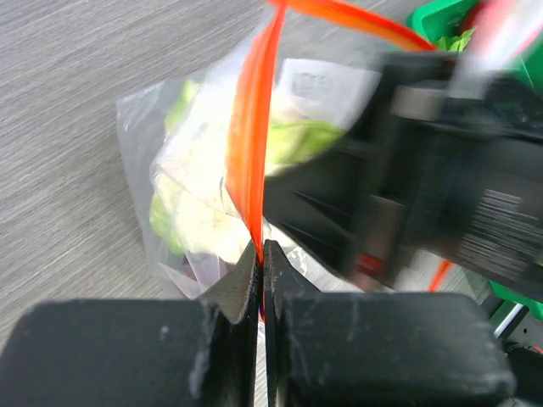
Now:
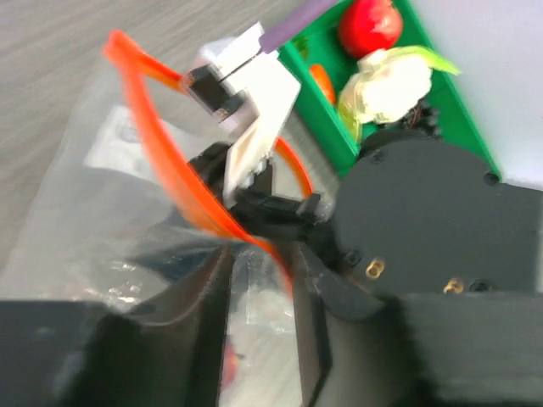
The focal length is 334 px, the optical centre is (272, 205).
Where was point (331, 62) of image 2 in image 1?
hidden
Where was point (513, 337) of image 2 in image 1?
on the gripper
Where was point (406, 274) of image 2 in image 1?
out of view
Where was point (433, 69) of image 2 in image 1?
out of view
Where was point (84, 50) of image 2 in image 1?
[208, 26]
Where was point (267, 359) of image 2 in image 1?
hidden
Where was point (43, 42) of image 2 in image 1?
[172, 16]
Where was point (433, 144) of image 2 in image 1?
moved
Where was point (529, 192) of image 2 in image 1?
out of view
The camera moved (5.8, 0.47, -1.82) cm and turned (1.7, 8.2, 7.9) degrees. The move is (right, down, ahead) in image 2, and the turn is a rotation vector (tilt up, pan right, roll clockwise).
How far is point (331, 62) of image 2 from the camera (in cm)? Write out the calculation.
In image 1: hidden, so can't triangulate
Depth ≈ 46.7 cm
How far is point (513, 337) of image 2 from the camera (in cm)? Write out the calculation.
In image 1: it moves with the camera, so can't triangulate
Depth ≈ 3.2 cm
